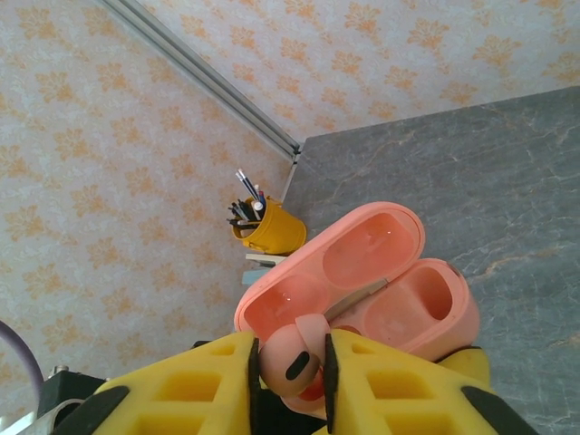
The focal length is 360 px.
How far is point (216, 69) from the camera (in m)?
0.733
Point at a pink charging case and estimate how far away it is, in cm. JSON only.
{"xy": [359, 274], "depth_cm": 10.2}
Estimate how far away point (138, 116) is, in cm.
65.8
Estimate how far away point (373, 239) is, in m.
0.100
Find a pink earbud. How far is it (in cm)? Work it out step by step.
Location: (291, 357)
Edge pixels: (266, 384), (327, 323)
Span in pixels = sqrt((327 - 266)^2 + (384 - 323)^2) = 86 px
Actual span ≈ 2.1 cm
Distance = focal length * actual span / span in pixels = 360 * 2.1 / 86 = 8.8 cm
